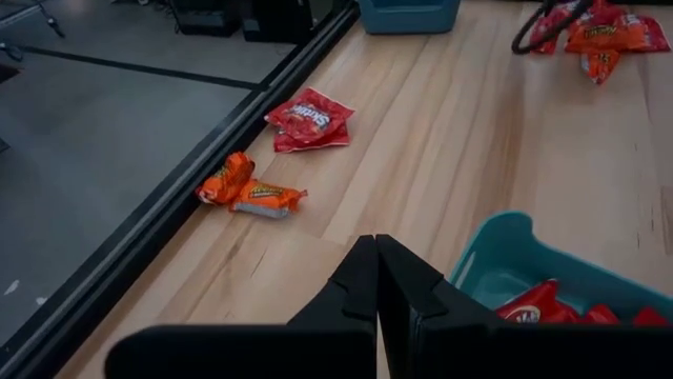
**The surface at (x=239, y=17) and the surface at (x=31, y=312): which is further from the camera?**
It would be the surface at (x=239, y=17).

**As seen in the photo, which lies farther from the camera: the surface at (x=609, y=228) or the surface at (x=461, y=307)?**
It's the surface at (x=609, y=228).

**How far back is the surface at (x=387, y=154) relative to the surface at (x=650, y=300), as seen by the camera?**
My estimate is 156 mm.

